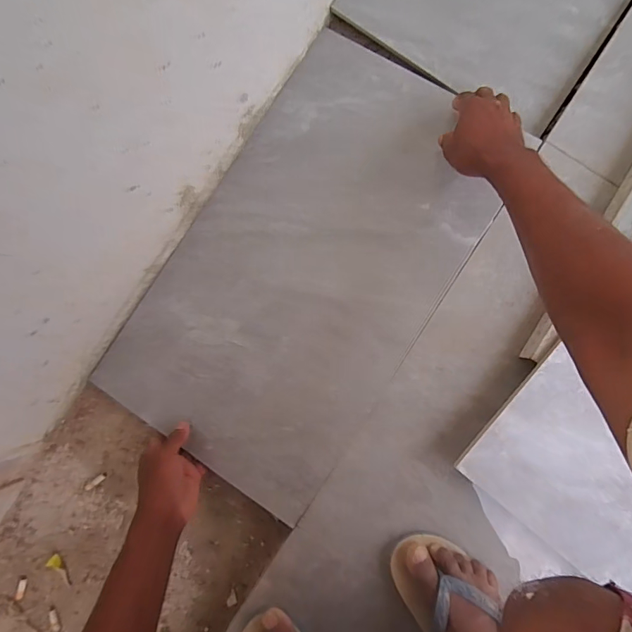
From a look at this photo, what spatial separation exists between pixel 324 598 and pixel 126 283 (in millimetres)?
474

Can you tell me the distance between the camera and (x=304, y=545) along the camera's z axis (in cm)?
52.2

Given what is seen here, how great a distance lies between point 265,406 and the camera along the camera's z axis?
1.779 ft

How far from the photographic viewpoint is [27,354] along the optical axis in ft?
1.456

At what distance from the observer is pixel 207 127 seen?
48.3 centimetres

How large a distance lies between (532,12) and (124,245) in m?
0.620

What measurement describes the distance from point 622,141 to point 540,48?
17.0 centimetres

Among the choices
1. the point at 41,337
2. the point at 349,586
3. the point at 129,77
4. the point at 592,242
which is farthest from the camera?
the point at 349,586

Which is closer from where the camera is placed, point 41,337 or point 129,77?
point 129,77

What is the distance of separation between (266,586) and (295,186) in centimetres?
52.9

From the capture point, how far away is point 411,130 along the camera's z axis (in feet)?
1.858

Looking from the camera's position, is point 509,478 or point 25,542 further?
point 25,542

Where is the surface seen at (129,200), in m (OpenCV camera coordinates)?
(-0.191, -0.119, 0.443)

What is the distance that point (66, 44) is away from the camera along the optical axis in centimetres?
29.3

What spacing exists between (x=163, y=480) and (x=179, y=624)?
0.268m

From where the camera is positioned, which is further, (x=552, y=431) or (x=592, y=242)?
(x=552, y=431)

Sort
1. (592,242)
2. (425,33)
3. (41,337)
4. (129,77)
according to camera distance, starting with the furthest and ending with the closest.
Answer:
1. (425,33)
2. (41,337)
3. (129,77)
4. (592,242)

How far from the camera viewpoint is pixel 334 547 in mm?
518

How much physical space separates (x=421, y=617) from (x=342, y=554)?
0.119 m

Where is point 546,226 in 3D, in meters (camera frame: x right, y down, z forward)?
(0.196, -0.076, 0.342)

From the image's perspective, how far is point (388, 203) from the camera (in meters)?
0.550

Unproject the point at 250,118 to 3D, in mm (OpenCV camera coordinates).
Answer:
(-86, -263, 565)

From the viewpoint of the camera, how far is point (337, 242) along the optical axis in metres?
0.543
